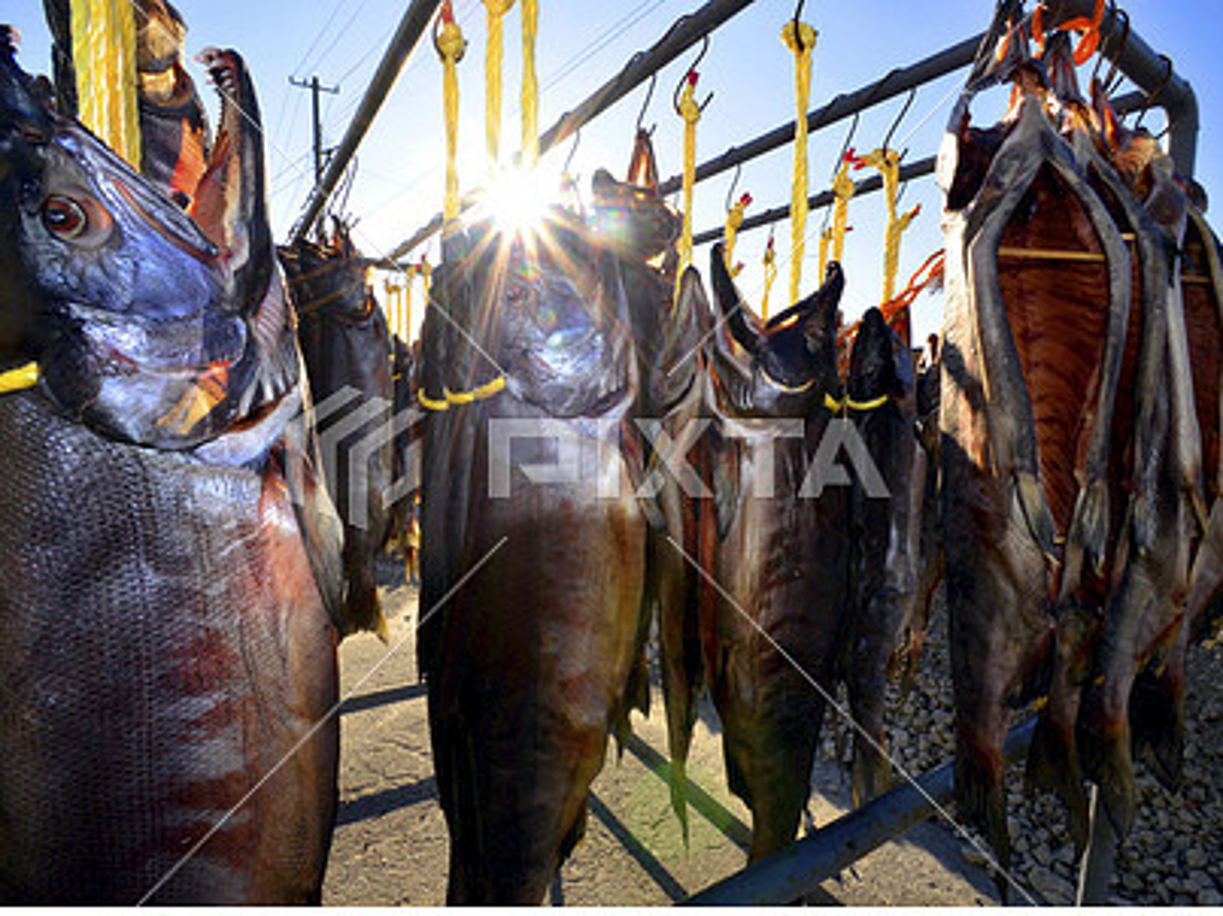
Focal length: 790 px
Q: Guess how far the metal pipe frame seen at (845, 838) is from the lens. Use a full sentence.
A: Along the camera's viewing axis, the metal pipe frame seen at (845, 838) is 0.66 m out.
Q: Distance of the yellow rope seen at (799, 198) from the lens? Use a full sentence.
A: The range from the camera to the yellow rope seen at (799, 198) is 0.69 m.
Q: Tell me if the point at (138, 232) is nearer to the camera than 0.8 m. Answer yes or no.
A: yes
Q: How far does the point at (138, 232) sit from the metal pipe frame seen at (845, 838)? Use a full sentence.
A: The actual distance between the metal pipe frame seen at (845, 838) and the point at (138, 232) is close to 0.67 m.
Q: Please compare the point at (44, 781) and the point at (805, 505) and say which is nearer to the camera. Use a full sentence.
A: From the camera's viewpoint, the closer of the point at (44, 781) and the point at (805, 505) is the point at (44, 781).
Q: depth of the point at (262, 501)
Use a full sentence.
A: The depth of the point at (262, 501) is 0.47 m.
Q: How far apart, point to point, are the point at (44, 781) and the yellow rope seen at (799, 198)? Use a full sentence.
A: The straight-line distance between the point at (44, 781) and the yellow rope seen at (799, 198) is 0.69 m.
